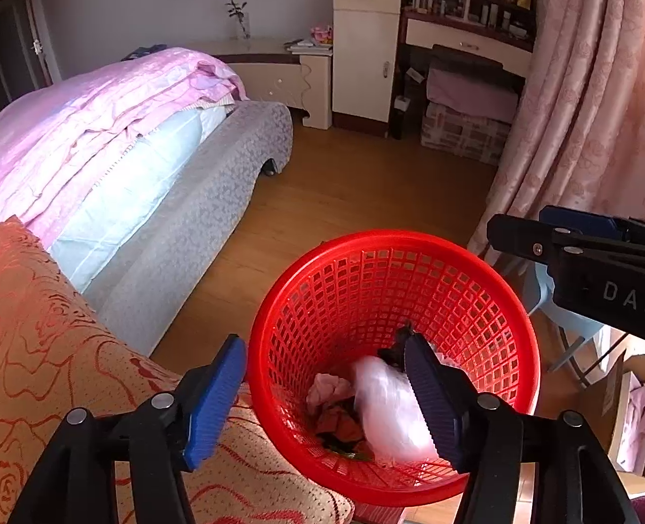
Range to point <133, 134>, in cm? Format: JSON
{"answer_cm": 61.8}

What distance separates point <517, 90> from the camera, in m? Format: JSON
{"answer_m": 1.078}

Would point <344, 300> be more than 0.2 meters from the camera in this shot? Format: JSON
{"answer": true}

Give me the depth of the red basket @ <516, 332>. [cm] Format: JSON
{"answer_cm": 20.3}

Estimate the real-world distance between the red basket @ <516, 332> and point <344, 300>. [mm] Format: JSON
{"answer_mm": 160}

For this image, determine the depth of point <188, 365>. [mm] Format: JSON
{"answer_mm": 744}

